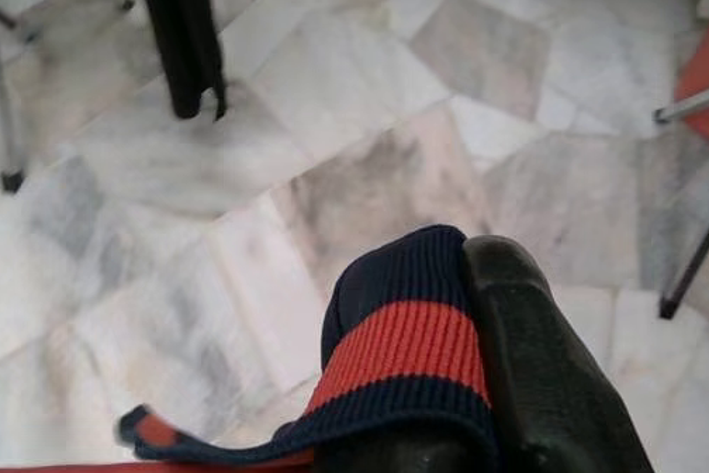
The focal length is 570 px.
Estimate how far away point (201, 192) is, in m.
0.944
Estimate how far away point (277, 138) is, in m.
1.000
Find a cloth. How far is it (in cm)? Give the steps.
Pixel: (194, 58)
Endpoints: (158, 46), (214, 31)
Size in pixels = sqrt((214 - 158)^2 + (46 - 31)^2) = 58 px
Actual size ≈ 7.7 cm
Distance = focal length * actual size / size in pixels = 570 * 7.7 / 58 = 75.7 cm
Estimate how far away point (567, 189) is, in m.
1.001
